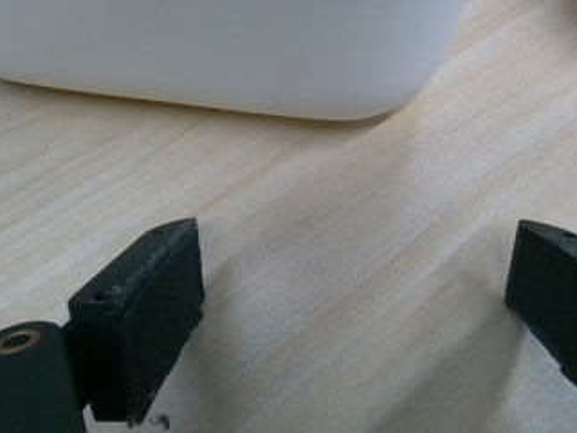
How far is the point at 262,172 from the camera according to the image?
134 millimetres

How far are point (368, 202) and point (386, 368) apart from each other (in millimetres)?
51

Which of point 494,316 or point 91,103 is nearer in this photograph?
point 494,316

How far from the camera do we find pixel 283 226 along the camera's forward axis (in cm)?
12.3

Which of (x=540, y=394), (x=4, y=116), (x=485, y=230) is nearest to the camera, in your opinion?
(x=540, y=394)

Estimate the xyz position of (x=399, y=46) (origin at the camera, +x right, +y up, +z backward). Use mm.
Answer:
(33, 51, -113)

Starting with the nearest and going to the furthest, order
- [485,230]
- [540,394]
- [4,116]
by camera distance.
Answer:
[540,394] → [485,230] → [4,116]

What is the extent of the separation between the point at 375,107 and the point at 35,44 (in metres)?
0.115

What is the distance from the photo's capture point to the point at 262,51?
119mm

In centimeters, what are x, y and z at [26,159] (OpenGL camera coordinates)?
(-9.1, 2.0, -14.3)

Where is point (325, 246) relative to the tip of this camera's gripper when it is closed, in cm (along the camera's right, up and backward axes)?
(-0.8, -0.3, -0.7)

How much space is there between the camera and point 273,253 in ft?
0.389

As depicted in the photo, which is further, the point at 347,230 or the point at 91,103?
the point at 91,103

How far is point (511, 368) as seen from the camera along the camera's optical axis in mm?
98

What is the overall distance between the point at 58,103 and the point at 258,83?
0.082 meters

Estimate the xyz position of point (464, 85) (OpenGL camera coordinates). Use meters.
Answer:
(0.070, 0.052, -0.149)

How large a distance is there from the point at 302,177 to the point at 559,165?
0.090m

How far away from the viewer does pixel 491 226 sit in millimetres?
119

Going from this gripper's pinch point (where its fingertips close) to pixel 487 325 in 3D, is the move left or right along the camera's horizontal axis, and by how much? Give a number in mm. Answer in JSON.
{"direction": "right", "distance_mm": 36}

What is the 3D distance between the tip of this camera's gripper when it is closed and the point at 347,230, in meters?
0.010

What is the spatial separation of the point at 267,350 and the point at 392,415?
0.116 feet

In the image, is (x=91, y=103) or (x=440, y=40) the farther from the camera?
(x=91, y=103)

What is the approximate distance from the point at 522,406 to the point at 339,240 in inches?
2.54

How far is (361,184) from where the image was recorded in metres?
0.129

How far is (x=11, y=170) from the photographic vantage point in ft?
0.460

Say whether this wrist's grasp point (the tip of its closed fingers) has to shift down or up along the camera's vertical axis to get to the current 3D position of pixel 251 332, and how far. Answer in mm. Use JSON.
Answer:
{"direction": "down", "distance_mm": 25}

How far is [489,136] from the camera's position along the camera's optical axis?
0.136 m
